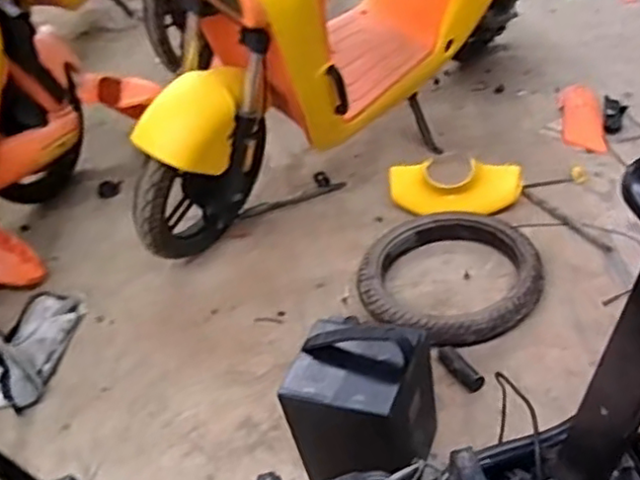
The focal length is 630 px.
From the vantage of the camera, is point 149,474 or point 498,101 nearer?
point 149,474

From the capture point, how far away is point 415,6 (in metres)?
1.545

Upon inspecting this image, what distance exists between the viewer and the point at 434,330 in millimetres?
1119

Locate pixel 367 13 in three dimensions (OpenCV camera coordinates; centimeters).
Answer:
(12.8, -53.6, 163.8)

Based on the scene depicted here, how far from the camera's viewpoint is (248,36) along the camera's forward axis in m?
1.161

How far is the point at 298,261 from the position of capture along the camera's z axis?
4.681ft

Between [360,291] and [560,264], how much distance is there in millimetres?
410

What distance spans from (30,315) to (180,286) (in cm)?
31.0

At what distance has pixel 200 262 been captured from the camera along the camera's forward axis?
146.8 centimetres

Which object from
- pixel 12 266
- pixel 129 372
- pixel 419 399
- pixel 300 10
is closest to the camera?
pixel 419 399

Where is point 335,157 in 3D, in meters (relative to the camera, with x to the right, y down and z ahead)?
(0.049, -0.207, 1.720)

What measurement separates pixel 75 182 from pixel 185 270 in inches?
21.38

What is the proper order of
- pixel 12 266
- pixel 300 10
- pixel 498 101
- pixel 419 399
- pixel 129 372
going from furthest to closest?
pixel 498 101
pixel 12 266
pixel 129 372
pixel 300 10
pixel 419 399

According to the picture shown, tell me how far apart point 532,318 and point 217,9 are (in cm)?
77.1

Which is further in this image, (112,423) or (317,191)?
(317,191)

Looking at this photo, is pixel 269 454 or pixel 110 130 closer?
pixel 269 454

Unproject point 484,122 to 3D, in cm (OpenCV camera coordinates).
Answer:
(46.4, -31.8, 178.6)

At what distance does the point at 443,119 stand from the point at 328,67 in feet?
2.272

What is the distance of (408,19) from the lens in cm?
154.0

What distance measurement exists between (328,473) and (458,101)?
1312mm

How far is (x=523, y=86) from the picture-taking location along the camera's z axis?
6.146 feet

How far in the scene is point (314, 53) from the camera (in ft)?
3.977

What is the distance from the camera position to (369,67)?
4.985 ft
